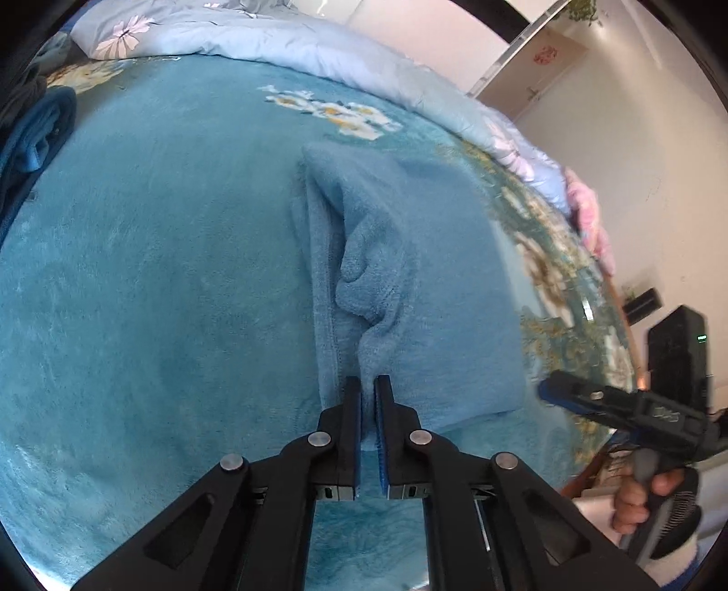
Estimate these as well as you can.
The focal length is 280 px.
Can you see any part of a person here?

Yes, a hand at the right.

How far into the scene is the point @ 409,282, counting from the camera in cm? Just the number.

14.7

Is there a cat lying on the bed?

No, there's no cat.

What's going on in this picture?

A black two-fingered gripper is at the edge of a folded blue cloth on a bed with a teal floral cover, while a hand holds another black gripper at the right.

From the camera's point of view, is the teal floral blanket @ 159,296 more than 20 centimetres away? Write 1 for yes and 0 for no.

0

